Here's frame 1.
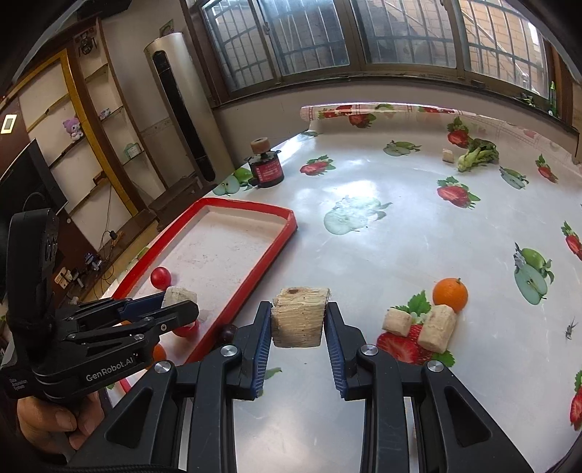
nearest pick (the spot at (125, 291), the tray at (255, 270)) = The tray at (255, 270).
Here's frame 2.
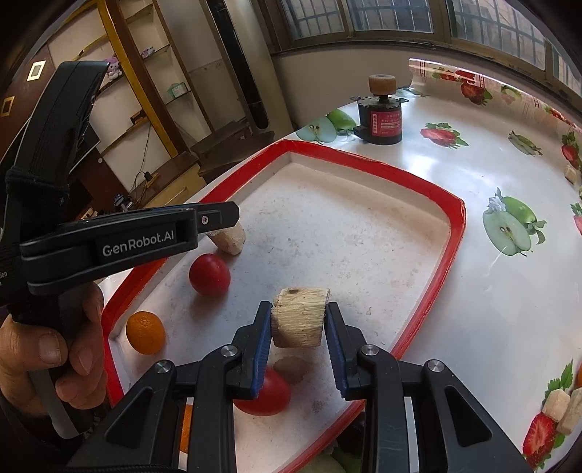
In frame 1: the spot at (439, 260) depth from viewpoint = 21.1 centimeters.
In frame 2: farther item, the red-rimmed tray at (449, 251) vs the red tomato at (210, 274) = The red tomato.
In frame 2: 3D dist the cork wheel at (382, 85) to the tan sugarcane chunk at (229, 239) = 23.7 centimeters.
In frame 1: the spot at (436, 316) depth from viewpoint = 15.0 centimeters.
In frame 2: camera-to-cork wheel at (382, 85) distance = 19.2 centimeters.
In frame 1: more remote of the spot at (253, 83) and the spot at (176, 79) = The spot at (253, 83).
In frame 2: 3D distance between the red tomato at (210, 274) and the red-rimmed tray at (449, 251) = 16.9 centimeters.
